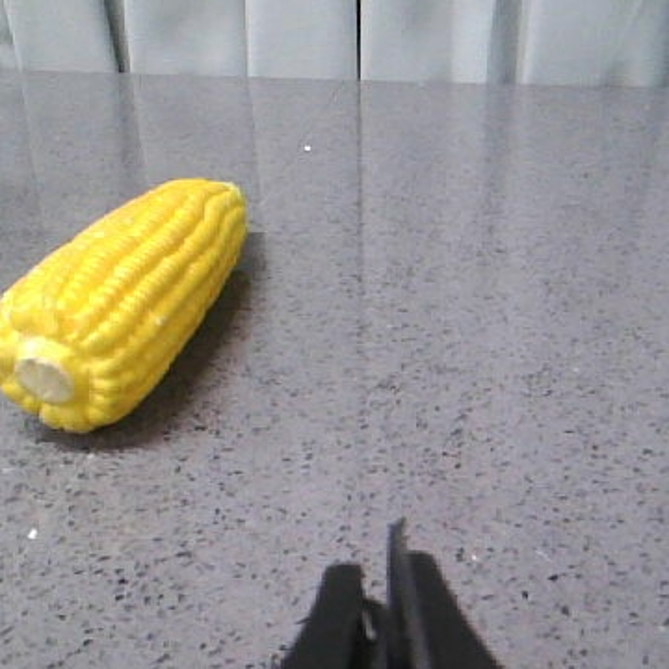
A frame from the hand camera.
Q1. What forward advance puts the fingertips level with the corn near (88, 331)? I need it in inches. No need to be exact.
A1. 6

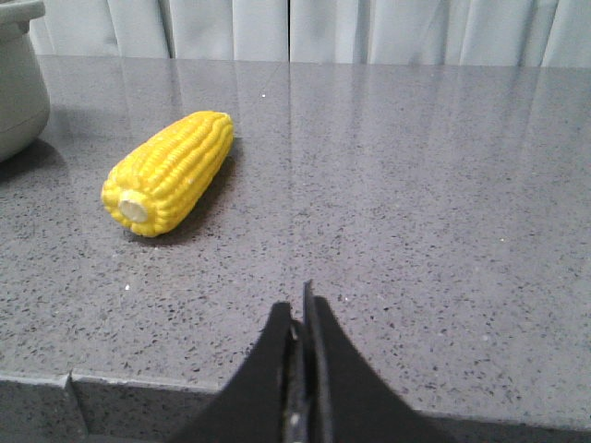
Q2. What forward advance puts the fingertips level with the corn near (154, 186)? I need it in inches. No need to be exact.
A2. 6

